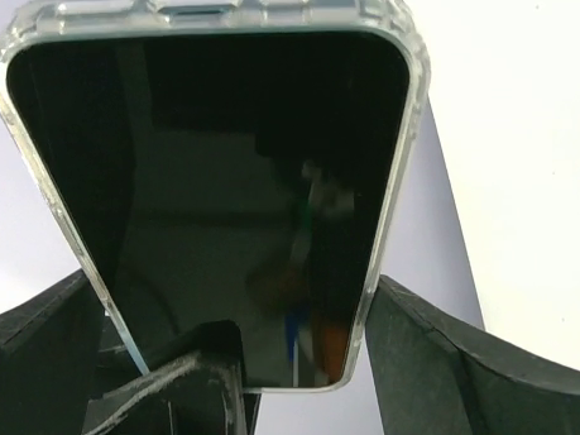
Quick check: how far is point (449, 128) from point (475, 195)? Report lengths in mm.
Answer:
Roughly 99 mm
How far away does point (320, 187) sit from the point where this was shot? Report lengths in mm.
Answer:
Roughly 104 mm
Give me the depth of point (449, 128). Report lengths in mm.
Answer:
Roughly 669 mm
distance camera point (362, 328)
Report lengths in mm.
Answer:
Roughly 146 mm
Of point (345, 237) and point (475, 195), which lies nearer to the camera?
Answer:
Point (345, 237)
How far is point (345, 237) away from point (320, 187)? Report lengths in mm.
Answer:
Roughly 17 mm
